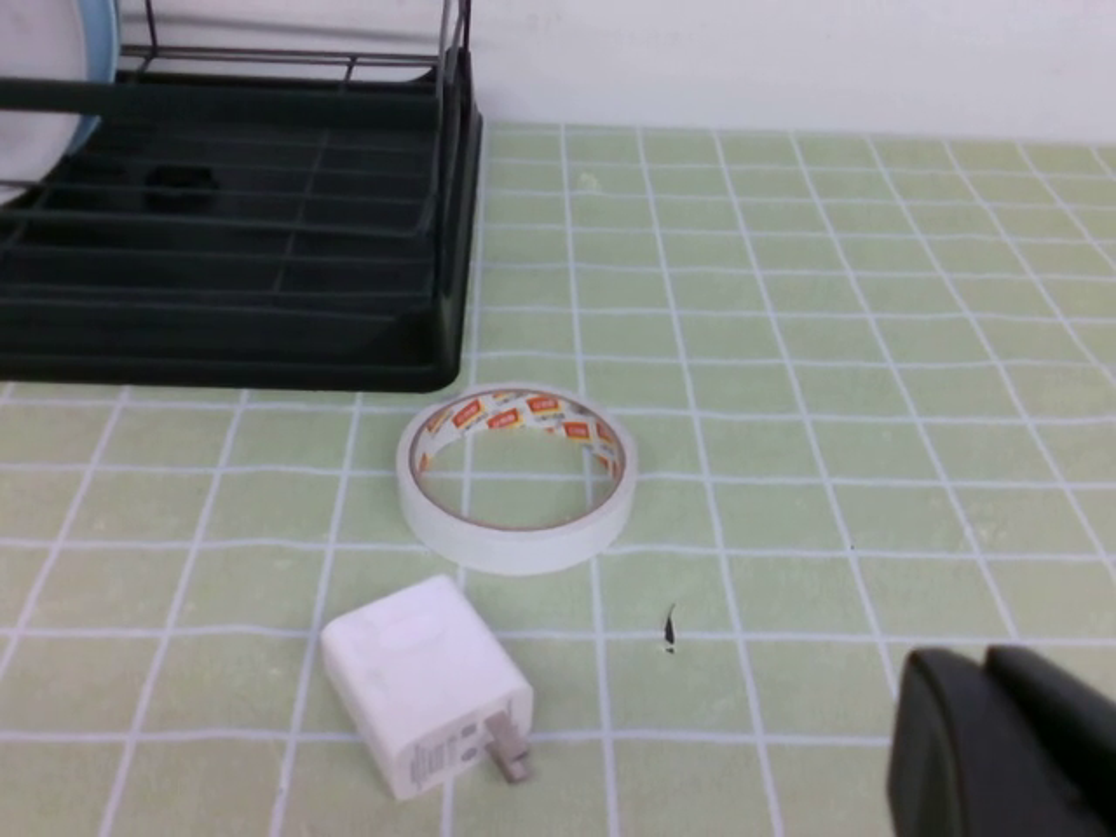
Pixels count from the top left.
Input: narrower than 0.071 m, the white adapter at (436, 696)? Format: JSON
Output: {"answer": true}
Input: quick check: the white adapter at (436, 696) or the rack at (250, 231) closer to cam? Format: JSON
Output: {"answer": "white adapter"}
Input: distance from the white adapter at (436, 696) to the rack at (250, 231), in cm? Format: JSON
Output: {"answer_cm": 30.5}
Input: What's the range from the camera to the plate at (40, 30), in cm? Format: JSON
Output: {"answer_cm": 53.5}
